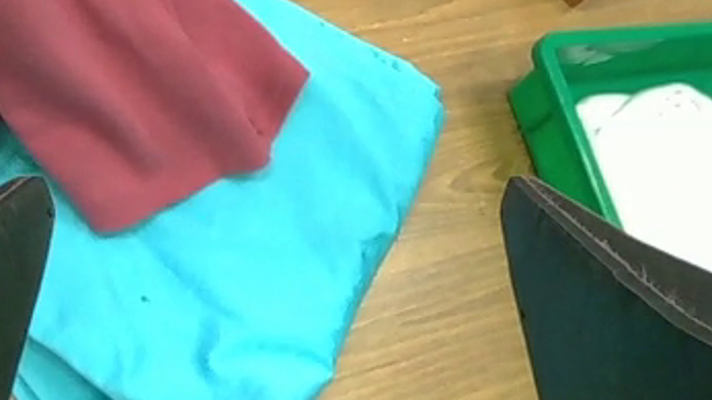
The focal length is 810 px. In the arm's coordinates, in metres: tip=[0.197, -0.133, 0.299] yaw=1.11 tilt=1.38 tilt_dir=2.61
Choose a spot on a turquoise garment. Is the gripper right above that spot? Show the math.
Turquoise garment: pixel (187, 333)
Where the gripper would land: (80, 392)
Error right in the picture: about 0.045 m
Error up in the picture: about 0.028 m
Picture right, in the arm's axes = (cos(yaw), sin(yaw)) = (cos(1.11), sin(1.11)) = (0.445, 0.896)
Picture up, in the arm's axes = (-sin(yaw), cos(yaw)) = (-0.896, 0.445)
Move = error right * picture right + error up * picture up = 0.045 * (0.445, 0.896) + 0.028 * (-0.896, 0.445) = (-0.005, 0.053) m
Goal = tip + move = (0.197, -0.133) + (-0.005, 0.053) = (0.192, -0.080) m
Length of the move = sqrt((-0.005)^2 + 0.053^2) = 0.053 m
Lined up (within 0.02 m)? 0.053 >= 0.02, so no
